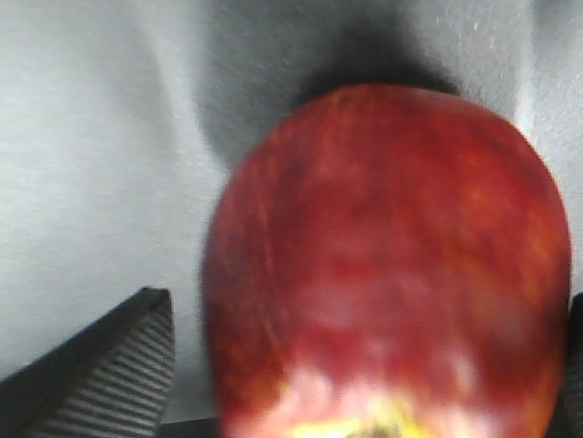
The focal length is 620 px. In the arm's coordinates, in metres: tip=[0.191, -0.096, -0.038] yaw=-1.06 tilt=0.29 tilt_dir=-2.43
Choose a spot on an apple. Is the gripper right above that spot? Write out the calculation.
Apple: pixel (388, 258)
Spot straight below the gripper: (379, 337)
Error right in the picture ≈ 0.000 m
Error up in the picture ≈ 0.030 m
Picture right, in the arm's axes = (cos(yaw), sin(yaw)) = (cos(-1.06), sin(-1.06)) = (0.489, -0.872)
Picture up, in the arm's axes = (-sin(yaw), cos(yaw)) = (0.872, 0.489)
Move = error right · picture right + error up · picture up = 0.000 · (0.489, -0.872) + 0.030 · (0.872, 0.489) = (0.026, 0.015) m
Goal = tip + move = (0.191, -0.096) + (0.026, 0.015) = (0.217, -0.081) m
Distance to move = √(0.026² + 0.015²) = 0.030 m
Lined up (within 0.02 m)? 0.030 ≥ 0.02, so no
